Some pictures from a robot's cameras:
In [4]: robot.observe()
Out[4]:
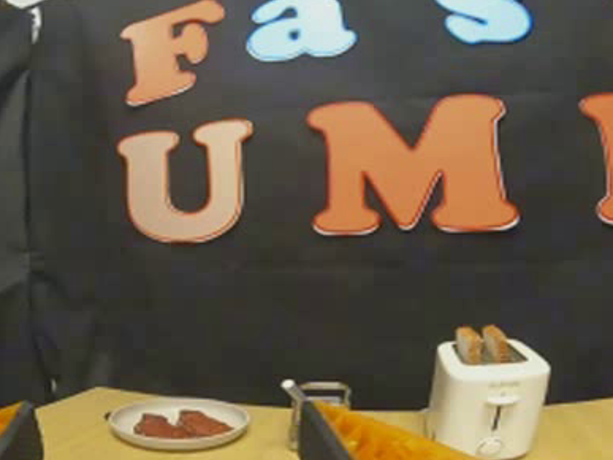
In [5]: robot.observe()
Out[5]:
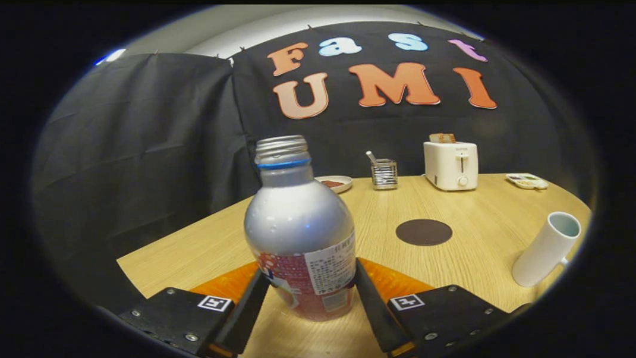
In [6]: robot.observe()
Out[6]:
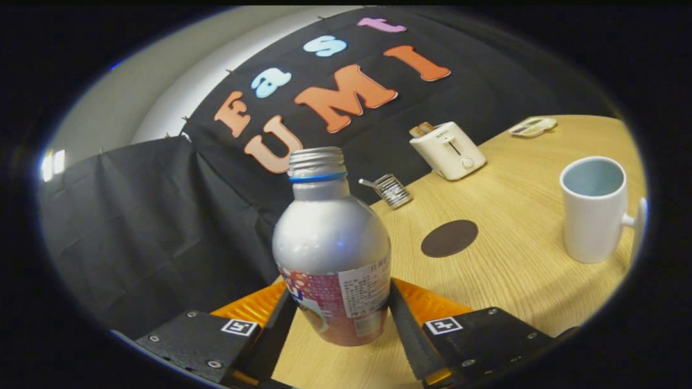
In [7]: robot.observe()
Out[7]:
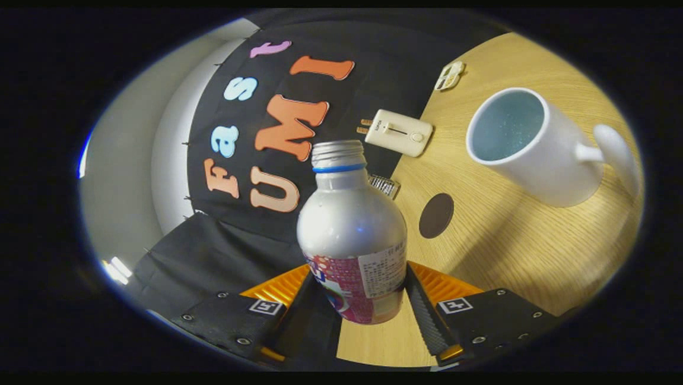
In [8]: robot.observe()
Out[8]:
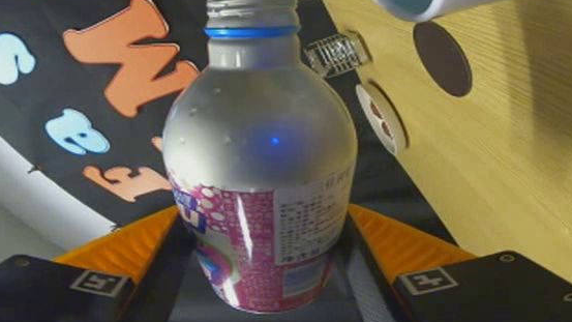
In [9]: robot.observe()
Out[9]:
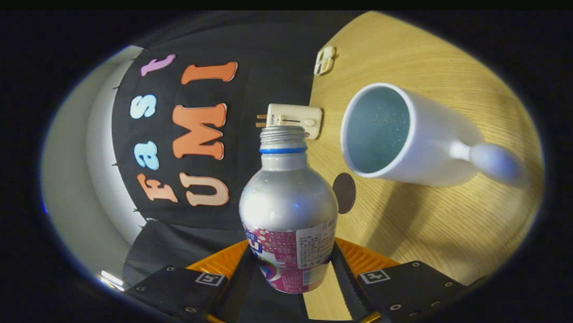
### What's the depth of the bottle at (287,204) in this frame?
approx. 3.6 inches

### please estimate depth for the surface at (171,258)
approx. 35.1 inches

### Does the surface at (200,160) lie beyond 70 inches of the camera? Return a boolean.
false

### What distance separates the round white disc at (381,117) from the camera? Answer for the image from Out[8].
approx. 26.6 inches

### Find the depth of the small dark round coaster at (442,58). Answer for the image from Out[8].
approx. 12.4 inches

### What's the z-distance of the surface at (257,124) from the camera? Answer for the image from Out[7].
approx. 35.2 inches

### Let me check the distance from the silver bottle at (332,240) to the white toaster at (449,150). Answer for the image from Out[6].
approx. 19.6 inches

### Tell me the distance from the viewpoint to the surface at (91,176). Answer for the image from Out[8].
approx. 47.7 inches

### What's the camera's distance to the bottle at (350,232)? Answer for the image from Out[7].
approx. 3.8 inches

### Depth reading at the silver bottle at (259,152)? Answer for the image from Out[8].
approx. 3.7 inches

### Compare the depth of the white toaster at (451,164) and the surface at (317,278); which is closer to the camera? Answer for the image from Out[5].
the surface at (317,278)

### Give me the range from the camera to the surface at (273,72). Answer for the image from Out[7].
approx. 28.5 inches

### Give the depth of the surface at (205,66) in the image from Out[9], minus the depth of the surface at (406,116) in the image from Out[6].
-6.4 inches

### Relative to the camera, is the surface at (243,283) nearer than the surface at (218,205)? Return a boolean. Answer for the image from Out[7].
true

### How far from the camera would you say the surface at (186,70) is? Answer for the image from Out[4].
approx. 46.4 inches

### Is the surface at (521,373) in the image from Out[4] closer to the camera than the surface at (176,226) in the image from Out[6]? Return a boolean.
true

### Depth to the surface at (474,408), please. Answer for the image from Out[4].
approx. 22.8 inches

